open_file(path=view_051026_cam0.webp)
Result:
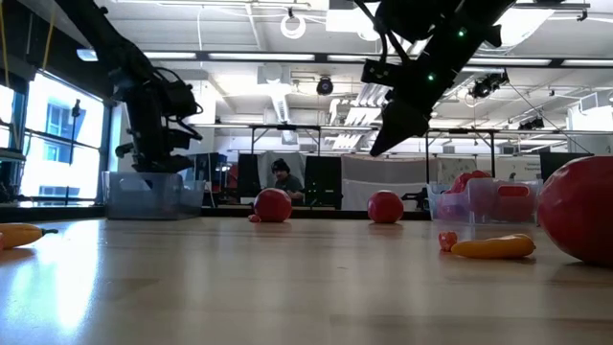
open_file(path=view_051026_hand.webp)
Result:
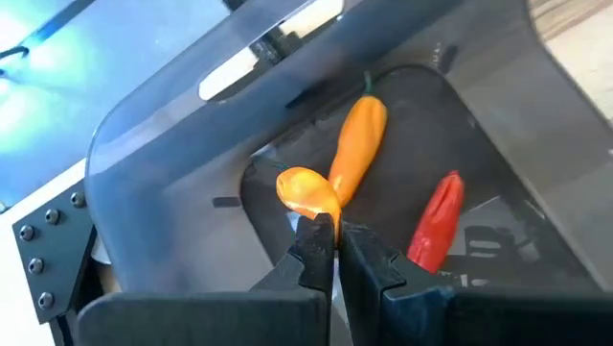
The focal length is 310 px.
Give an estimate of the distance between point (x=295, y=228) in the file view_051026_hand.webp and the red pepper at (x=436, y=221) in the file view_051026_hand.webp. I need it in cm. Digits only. 6.7
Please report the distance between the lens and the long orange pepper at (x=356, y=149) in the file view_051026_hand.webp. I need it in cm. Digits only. 14.5
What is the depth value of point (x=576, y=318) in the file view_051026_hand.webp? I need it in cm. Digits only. 3.6
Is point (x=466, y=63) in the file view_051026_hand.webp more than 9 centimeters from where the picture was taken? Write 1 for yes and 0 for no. 1
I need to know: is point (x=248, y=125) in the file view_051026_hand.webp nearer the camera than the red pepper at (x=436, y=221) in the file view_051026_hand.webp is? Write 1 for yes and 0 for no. 0
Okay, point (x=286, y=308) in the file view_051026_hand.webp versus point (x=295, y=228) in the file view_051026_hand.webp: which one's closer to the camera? point (x=286, y=308) in the file view_051026_hand.webp
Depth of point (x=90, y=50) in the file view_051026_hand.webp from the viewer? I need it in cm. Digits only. 21.3
